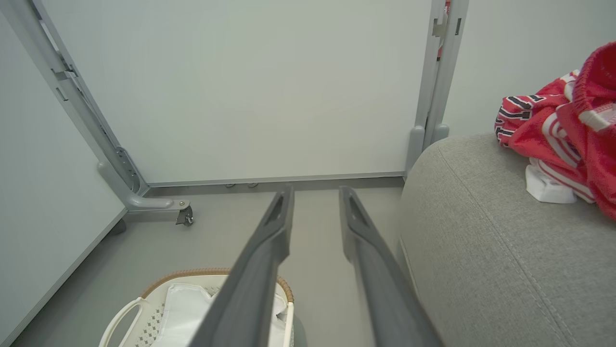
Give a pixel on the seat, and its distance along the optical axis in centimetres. (481, 232), 27.0 centimetres
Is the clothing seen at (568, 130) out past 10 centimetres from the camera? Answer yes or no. Yes.
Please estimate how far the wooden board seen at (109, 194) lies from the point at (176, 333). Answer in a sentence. There isn't a wooden board in this view.
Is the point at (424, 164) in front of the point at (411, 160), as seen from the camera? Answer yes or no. Yes.
